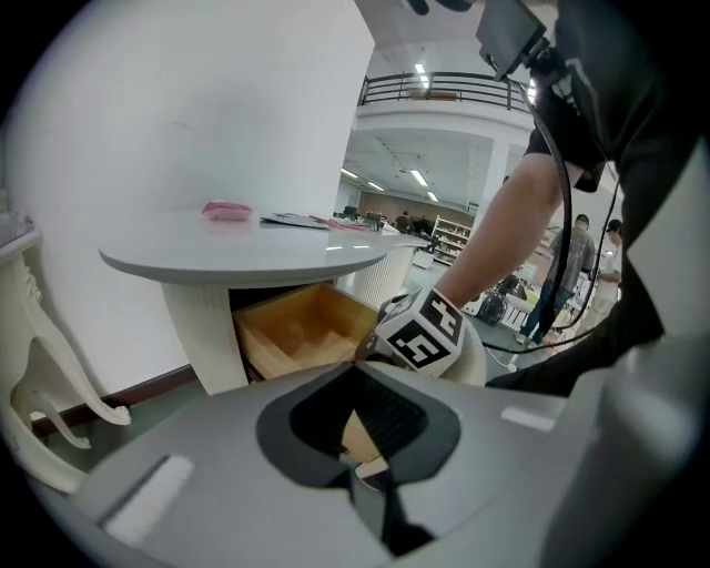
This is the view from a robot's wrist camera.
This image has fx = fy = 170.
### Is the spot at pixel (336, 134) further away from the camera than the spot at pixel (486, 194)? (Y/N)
N

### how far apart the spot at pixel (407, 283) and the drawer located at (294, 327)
The segment joining the spot at pixel (407, 283) and the drawer located at (294, 327) has a length of 3.36 m.

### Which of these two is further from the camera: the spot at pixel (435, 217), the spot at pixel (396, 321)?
Comparing the spot at pixel (435, 217) with the spot at pixel (396, 321), the object at greater depth is the spot at pixel (435, 217).

